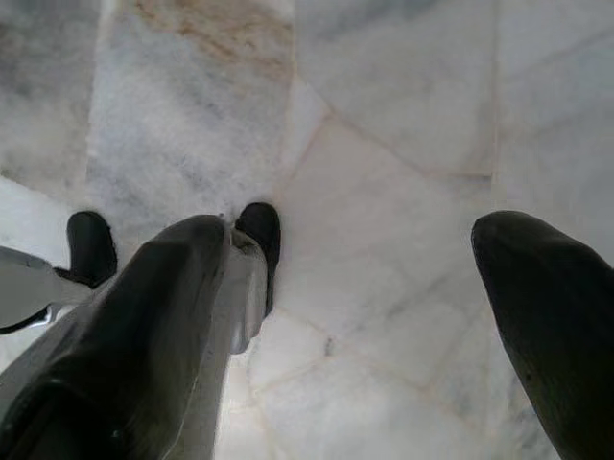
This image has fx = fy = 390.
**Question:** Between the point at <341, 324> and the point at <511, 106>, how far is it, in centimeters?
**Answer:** 44 centimeters or so.

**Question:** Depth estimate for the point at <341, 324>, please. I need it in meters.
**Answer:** Maybe 0.65 meters.

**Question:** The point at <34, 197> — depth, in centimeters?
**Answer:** Roughly 63 centimeters.

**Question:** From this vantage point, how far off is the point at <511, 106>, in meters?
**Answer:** Close to 0.60 meters.

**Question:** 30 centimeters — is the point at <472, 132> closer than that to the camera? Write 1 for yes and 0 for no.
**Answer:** 0

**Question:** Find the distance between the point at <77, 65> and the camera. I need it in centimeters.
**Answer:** 61 centimeters from the camera.

